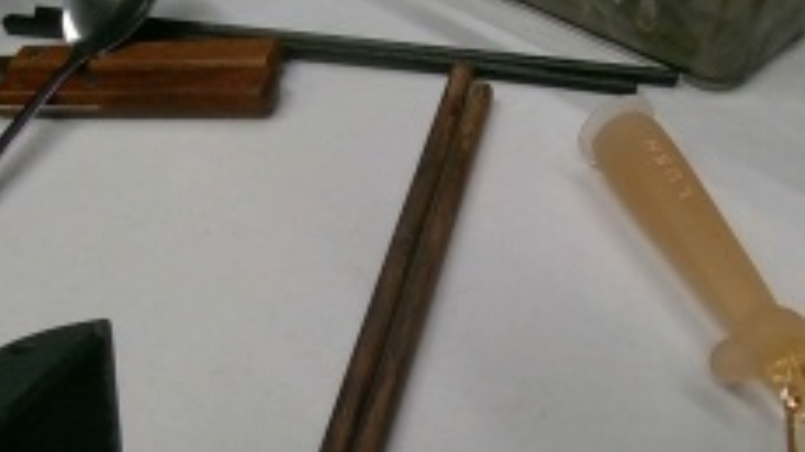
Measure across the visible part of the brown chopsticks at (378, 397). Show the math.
Physical span ≈ 1.3 cm
Opposite edges: (342, 385), (399, 404)
Apparent span = √((399 - 342)² + (404 - 385)²) = 60 px
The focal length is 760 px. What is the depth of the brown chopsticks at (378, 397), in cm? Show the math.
Distance from the camera = focal length · physical span / apparent span = 760 · 1.3 / 60 = 16.5 cm
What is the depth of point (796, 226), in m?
0.182
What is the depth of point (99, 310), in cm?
19.1
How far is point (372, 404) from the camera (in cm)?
16.0
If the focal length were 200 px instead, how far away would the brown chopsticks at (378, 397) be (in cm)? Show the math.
Distance from the camera = focal length · physical span / apparent span = 200 · 1.3 / 60 = 4.3 cm
